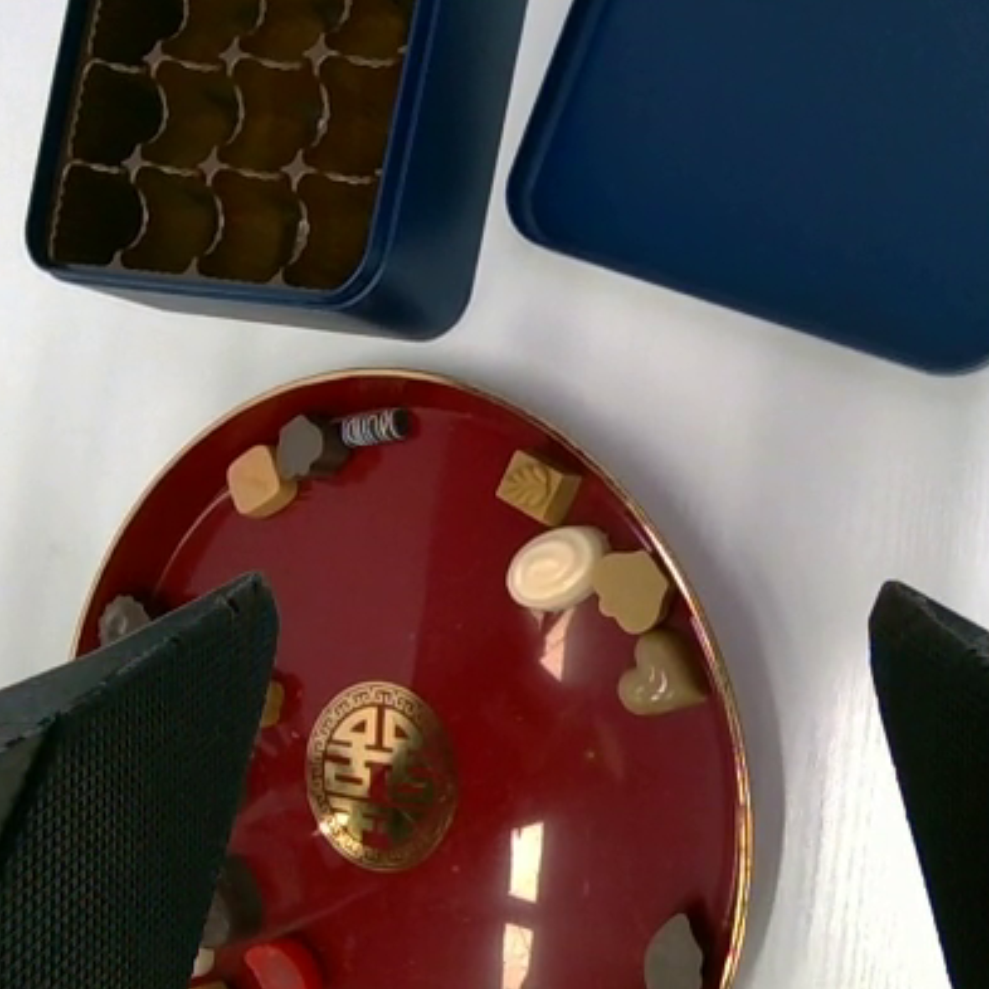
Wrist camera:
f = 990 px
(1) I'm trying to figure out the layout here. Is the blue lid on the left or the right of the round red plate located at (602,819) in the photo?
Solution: right
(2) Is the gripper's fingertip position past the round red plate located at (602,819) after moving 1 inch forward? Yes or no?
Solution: no
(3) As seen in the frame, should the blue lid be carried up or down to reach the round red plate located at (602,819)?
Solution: down
